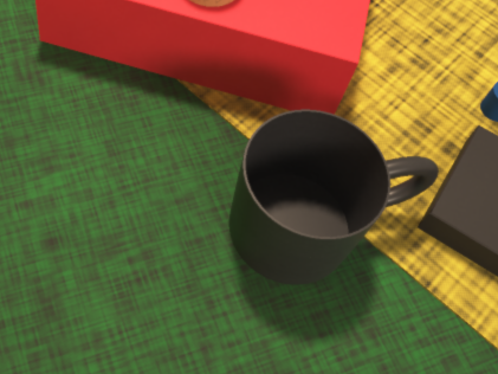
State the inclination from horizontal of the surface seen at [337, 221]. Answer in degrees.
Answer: 0
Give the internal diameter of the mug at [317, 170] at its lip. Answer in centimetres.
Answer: 7
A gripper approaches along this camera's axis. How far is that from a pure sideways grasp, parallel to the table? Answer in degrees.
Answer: 59
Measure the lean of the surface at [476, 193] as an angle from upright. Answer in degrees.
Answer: 90
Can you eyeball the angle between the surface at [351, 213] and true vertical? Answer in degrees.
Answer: 3
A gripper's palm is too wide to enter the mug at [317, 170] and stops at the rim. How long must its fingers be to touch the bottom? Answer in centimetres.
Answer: 6
